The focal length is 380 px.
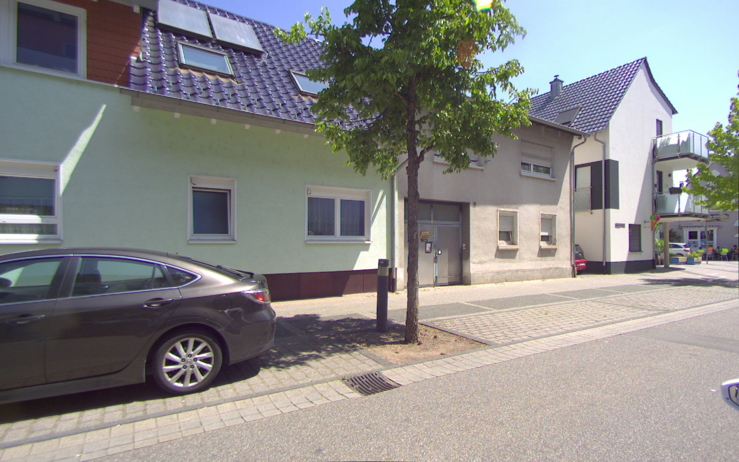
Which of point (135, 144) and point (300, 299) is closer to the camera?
point (135, 144)

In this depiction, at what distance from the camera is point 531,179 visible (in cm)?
1513

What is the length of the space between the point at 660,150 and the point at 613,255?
22.1ft

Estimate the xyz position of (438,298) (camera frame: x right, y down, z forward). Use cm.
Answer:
(171, 161, 982)

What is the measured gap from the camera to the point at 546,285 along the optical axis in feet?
42.0

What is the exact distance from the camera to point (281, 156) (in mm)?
9419

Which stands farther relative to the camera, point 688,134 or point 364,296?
point 688,134

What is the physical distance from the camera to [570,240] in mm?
19660

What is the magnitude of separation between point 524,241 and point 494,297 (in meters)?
5.70

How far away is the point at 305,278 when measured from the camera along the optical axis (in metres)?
9.74

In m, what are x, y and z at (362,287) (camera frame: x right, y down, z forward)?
(-0.28, 1.45, 10.66)

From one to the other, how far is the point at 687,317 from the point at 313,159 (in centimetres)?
893

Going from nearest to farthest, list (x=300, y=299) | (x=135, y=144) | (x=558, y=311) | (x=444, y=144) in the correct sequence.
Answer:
1. (x=444, y=144)
2. (x=135, y=144)
3. (x=558, y=311)
4. (x=300, y=299)

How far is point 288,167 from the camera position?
9505mm

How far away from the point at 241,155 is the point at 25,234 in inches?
165

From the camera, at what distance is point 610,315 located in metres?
7.83

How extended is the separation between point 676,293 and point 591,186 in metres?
9.06

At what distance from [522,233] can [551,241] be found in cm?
212

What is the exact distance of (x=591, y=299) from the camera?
9.99 m

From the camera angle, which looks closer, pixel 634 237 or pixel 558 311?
pixel 558 311

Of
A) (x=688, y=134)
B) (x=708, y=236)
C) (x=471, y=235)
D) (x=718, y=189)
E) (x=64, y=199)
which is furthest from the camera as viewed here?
(x=708, y=236)

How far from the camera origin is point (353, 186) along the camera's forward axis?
34.4 ft

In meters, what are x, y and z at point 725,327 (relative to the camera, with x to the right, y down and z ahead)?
(6.27, 1.60, 6.73)
